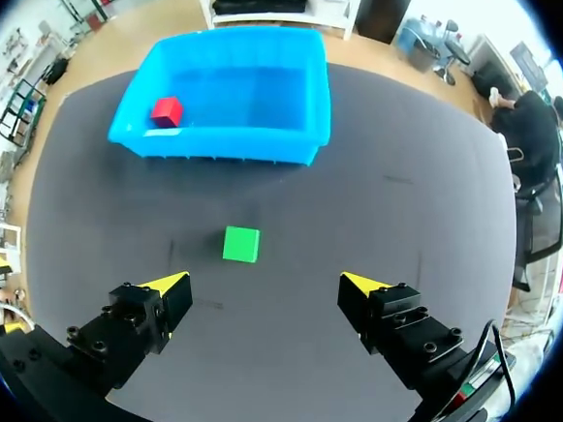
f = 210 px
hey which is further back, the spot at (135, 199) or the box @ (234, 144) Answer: the spot at (135, 199)
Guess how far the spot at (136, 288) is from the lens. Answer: 65 mm
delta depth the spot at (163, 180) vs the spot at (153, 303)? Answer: 158 mm
